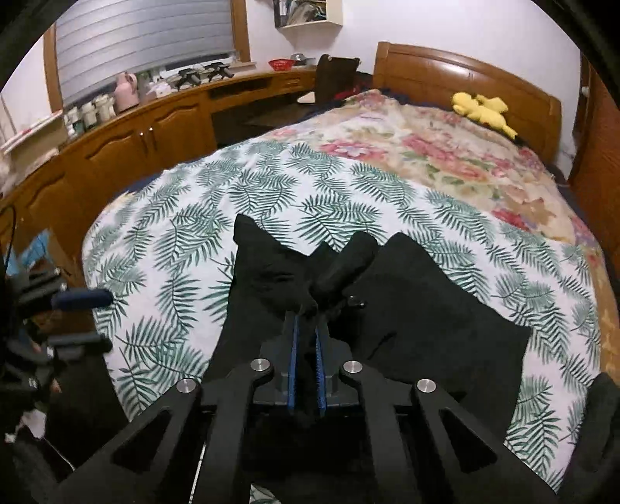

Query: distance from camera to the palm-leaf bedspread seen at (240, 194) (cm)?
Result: 50.5
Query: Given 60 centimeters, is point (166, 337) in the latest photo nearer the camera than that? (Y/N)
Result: Y
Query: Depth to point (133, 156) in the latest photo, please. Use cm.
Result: 85.3
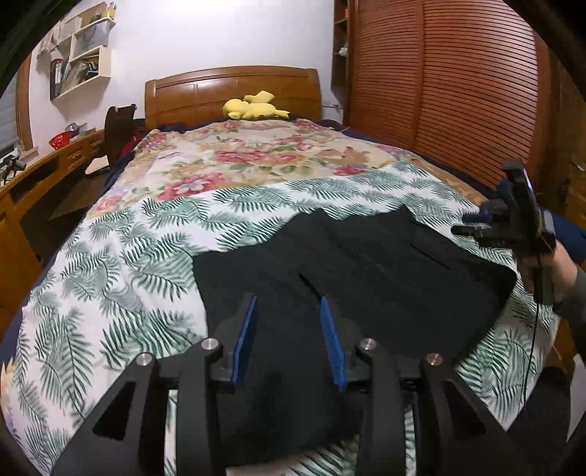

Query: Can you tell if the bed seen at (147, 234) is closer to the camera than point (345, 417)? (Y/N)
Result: N
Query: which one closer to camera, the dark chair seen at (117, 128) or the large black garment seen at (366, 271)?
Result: large black garment
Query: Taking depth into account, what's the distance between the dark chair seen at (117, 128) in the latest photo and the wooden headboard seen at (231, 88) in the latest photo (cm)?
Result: 96.4
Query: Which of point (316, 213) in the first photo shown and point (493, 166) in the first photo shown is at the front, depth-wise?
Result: point (316, 213) in the first photo shown
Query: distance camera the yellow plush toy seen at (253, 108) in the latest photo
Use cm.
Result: 141.0
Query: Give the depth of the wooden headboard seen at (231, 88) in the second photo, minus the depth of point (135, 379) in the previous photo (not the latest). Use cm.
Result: 120.4
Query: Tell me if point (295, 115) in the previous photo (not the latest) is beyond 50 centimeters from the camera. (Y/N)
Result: Y
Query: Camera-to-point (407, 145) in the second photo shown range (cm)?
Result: 108.1
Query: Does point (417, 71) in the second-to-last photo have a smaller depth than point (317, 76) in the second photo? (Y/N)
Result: Y
